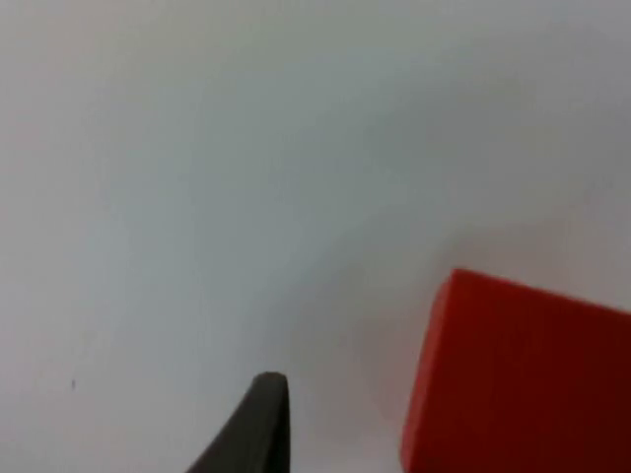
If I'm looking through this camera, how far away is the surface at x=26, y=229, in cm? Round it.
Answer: It's 20 centimetres away.
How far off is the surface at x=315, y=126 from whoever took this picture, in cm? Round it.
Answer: Approximately 20 centimetres.
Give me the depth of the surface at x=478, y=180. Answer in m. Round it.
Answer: Roughly 0.19 metres from the viewpoint.
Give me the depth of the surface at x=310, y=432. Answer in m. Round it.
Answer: 0.18 metres, roughly.
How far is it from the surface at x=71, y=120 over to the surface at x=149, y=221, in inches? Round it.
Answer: Just about 2 inches.
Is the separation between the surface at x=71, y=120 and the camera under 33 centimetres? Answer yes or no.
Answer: Yes
